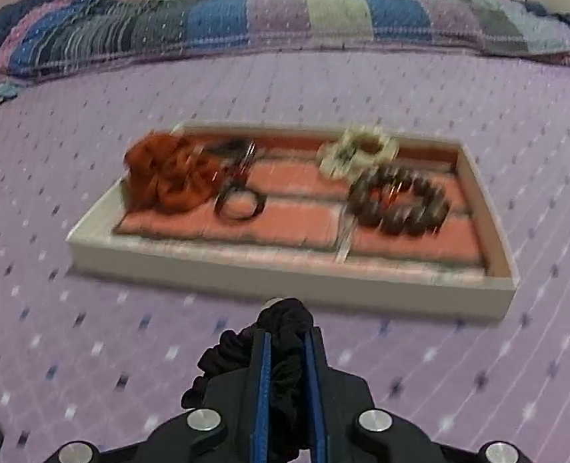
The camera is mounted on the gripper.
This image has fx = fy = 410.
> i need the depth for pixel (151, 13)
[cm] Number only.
105.1
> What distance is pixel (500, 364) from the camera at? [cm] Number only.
22.1
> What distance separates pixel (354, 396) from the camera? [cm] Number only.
8.2
